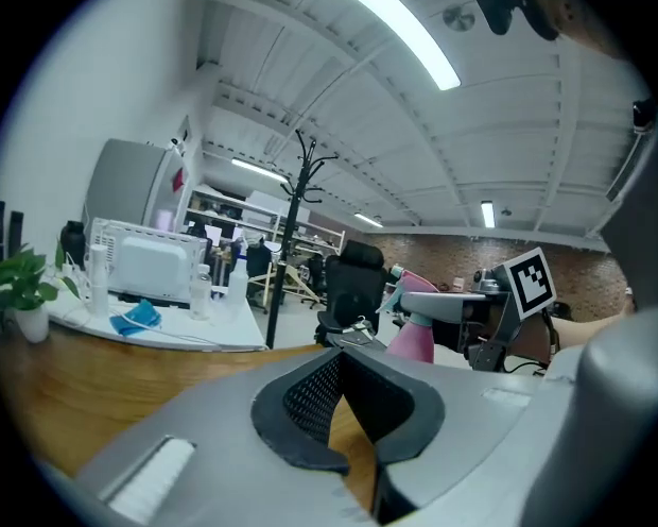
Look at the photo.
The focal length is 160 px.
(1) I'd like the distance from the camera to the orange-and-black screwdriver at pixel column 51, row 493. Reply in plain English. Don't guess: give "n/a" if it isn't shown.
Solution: n/a
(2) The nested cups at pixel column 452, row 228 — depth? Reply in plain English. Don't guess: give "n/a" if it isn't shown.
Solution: n/a
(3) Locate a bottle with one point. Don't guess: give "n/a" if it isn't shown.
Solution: column 416, row 335
